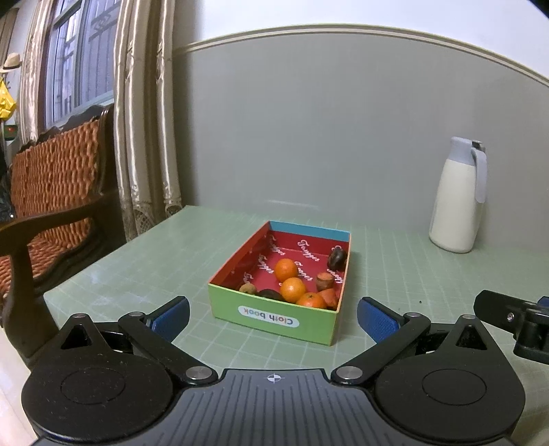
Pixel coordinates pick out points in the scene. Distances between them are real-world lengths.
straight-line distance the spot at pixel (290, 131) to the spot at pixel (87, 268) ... 60.4 cm
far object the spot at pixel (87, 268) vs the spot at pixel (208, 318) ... The spot at pixel (87, 268)
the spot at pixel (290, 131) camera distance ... 66.1 cm
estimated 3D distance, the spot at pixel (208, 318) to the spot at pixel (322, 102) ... 58.2 cm
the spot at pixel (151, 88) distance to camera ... 63.9 cm
